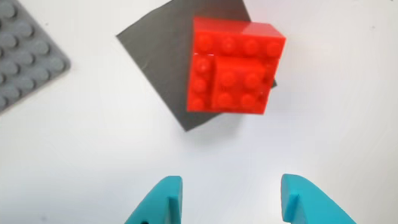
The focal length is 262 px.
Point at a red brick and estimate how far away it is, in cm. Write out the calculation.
Location: (234, 65)
Opposite edges: (190, 64), (276, 70)
Apparent span = √((276 - 190)² + (70 - 64)²) = 86 px
True span ≈ 2.9 cm
Distance = focal length · true span / apparent span = 262 · 2.9 / 86 = 8.8 cm
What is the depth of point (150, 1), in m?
0.092
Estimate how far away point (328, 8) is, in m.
0.097
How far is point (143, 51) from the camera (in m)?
0.101
